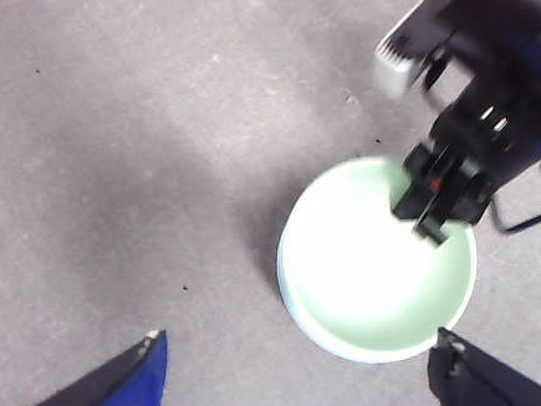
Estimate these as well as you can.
> Give me the range from the camera to the surface at [475, 172].
33.2 centimeters.
> Find the distance between the surface at [10, 285] and the camera.
45.7 centimeters.
> The surface at [226, 334] closer than 100 centimeters to the lens?
Yes.
